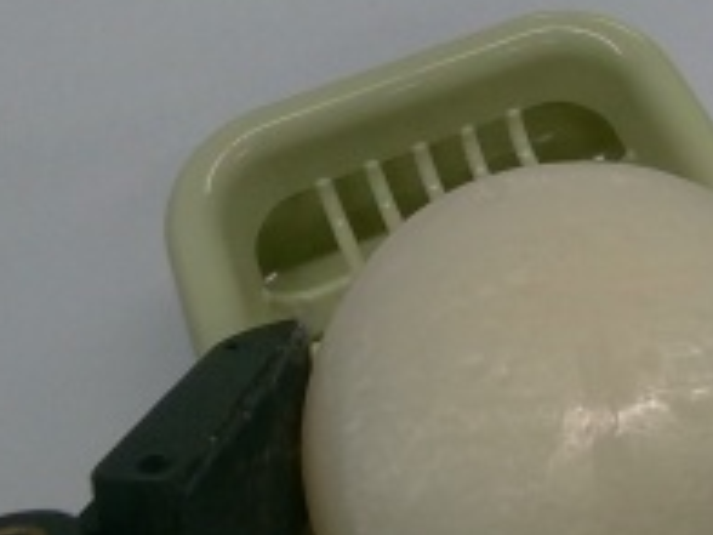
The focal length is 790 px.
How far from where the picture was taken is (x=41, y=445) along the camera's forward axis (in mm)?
149

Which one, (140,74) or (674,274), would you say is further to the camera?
(140,74)

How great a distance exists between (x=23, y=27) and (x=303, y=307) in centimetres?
10.6

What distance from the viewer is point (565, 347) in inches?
2.94

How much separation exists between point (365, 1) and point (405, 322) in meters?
0.118

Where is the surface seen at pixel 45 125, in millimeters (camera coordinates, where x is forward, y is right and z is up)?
(181, -63, 29)

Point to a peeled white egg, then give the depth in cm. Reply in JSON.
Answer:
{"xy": [598, 442], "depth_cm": 7.0}

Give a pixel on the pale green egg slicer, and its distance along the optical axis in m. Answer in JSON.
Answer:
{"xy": [274, 198], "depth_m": 0.135}

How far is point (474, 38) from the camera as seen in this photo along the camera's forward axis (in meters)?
0.131

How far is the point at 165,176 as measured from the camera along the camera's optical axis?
17.0cm

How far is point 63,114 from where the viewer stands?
0.182m

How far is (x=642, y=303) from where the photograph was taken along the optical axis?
0.248ft

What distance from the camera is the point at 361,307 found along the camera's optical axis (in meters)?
0.087

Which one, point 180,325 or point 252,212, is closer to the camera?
point 252,212

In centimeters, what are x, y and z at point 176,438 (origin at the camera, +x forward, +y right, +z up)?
(7.3, -1.6, -1.5)

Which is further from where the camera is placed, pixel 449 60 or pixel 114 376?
pixel 114 376

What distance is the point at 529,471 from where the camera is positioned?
7.1cm

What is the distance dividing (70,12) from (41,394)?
0.295 ft

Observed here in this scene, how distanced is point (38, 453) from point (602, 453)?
0.112m
